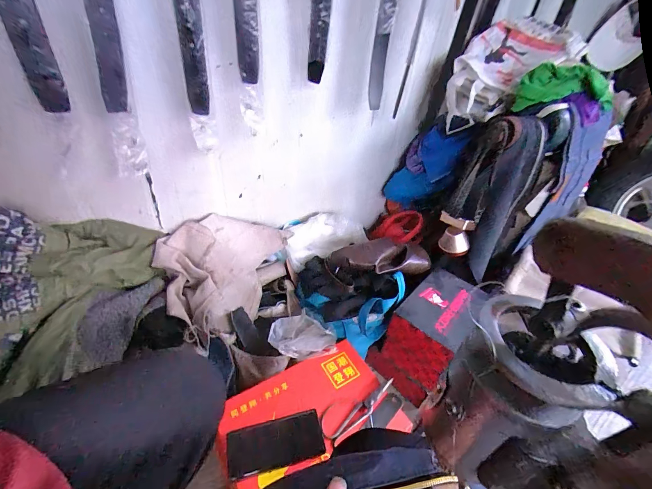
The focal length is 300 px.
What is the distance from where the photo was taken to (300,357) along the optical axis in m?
0.611

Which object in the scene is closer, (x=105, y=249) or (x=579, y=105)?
(x=105, y=249)

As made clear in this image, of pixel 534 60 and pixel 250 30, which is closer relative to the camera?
pixel 250 30

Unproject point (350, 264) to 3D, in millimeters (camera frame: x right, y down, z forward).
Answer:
(54, 43, 653)

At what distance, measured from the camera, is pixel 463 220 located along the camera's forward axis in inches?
26.38

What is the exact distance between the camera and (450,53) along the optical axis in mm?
699

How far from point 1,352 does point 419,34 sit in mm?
853

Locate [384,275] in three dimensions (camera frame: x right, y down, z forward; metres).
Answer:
(0.124, 0.067, 0.642)

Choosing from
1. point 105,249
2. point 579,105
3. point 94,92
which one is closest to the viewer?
point 94,92

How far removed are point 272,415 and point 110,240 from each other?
0.411 metres

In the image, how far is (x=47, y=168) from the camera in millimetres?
434

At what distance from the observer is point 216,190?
2.054ft

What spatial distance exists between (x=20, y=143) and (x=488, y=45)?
3.021ft

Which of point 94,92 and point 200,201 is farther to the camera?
point 200,201

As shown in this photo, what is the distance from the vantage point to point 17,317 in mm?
421

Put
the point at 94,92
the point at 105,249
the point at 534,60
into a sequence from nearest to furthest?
the point at 94,92 → the point at 105,249 → the point at 534,60

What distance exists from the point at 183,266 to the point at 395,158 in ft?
2.040

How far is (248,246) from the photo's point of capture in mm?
659

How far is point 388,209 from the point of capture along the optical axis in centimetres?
89.5

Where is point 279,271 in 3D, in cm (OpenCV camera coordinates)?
(-11.4, 6.6, 73.4)

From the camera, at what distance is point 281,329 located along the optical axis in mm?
639

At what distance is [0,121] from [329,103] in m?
0.521

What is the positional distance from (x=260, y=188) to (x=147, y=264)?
27.4 cm
